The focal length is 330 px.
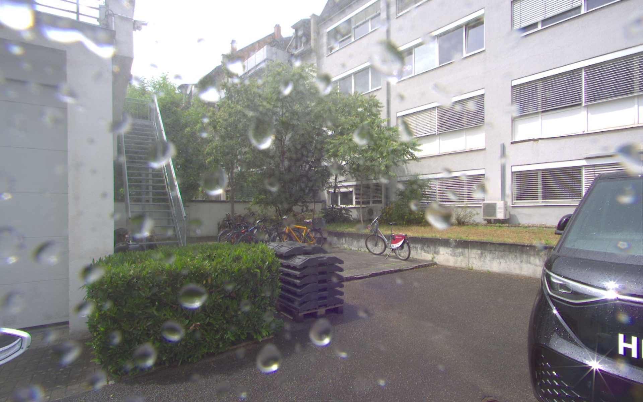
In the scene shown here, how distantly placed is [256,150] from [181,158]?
3851 mm

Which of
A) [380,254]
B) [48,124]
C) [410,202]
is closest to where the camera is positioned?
[48,124]

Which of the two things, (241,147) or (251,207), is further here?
(251,207)

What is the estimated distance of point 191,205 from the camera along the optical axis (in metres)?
16.0

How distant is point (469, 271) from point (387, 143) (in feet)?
20.2

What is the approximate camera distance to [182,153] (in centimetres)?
1555

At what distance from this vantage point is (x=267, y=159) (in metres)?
12.2

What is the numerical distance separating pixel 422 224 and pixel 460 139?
4.12 meters

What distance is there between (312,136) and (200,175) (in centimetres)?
615

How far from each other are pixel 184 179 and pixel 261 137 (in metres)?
4.73

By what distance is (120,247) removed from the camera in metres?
5.30

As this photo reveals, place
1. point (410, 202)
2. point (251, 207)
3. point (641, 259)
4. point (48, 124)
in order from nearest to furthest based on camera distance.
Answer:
point (641, 259) → point (48, 124) → point (410, 202) → point (251, 207)

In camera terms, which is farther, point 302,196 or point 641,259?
point 302,196

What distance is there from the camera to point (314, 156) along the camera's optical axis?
44.6ft

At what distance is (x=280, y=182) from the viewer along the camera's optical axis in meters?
14.8

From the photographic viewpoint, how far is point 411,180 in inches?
617

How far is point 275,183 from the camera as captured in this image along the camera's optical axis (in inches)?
636

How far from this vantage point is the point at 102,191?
4550 mm

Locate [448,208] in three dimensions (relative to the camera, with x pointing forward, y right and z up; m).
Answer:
(14.20, 5.48, -0.05)

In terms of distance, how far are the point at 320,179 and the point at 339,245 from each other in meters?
3.26

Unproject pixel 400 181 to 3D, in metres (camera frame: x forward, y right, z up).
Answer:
(16.24, 3.89, 1.20)

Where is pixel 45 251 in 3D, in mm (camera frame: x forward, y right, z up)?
(4773, -4009, -611)

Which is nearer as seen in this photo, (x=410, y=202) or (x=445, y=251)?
(x=445, y=251)
